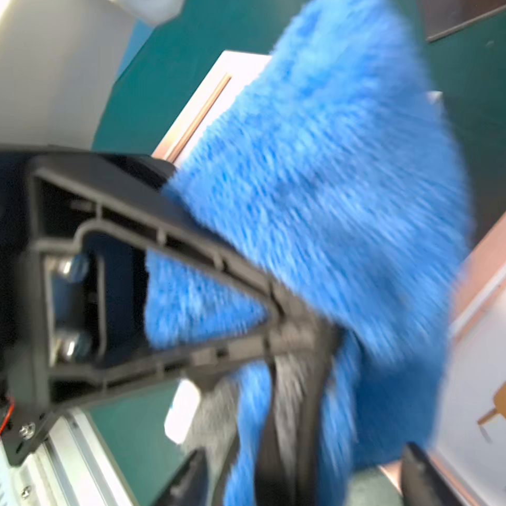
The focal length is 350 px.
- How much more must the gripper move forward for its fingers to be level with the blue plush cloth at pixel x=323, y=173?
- 0.7 in.
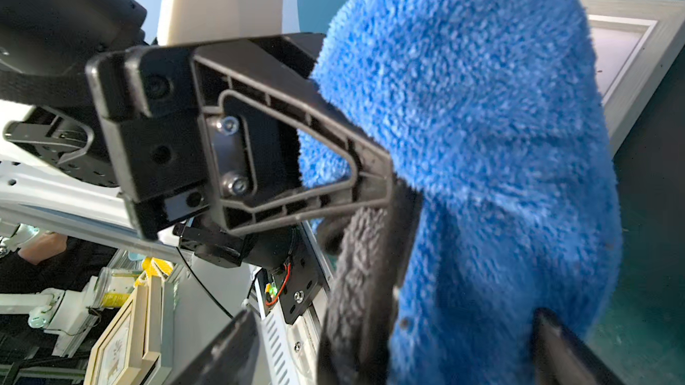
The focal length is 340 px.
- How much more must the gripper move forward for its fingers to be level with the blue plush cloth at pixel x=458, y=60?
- 0.7 in.
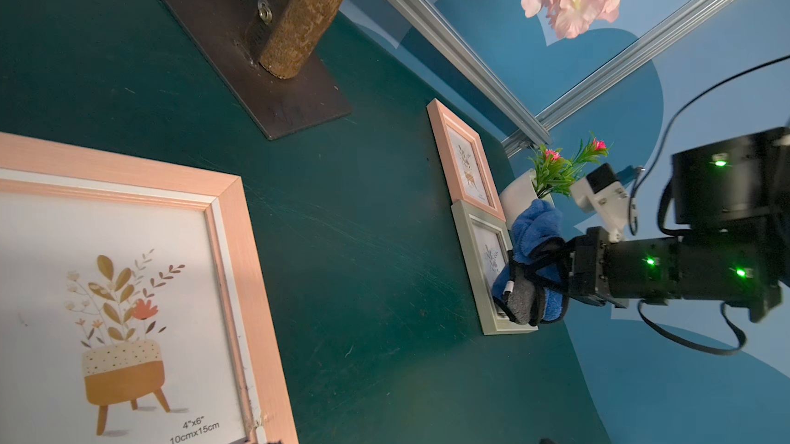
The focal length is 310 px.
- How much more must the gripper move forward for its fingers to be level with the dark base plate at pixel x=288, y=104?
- 10.2 in.
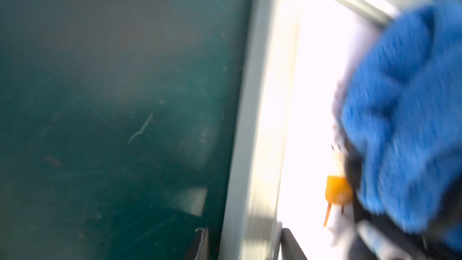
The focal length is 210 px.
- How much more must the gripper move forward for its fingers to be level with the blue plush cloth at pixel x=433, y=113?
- 0.5 in.
